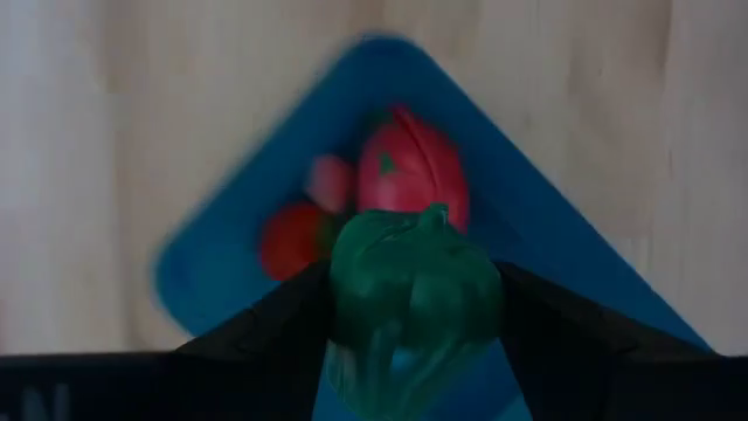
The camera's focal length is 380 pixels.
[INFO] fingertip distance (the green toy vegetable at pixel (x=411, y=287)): 24 mm
